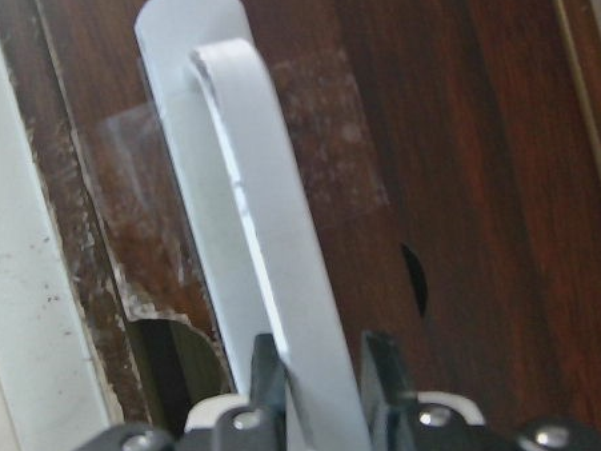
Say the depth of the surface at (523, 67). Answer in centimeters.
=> 22.9
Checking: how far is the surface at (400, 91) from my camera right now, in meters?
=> 0.217
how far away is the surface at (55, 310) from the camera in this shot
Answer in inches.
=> 7.5
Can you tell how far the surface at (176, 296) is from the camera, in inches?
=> 7.7
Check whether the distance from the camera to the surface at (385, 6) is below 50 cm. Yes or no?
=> yes
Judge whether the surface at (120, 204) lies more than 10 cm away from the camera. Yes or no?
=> yes
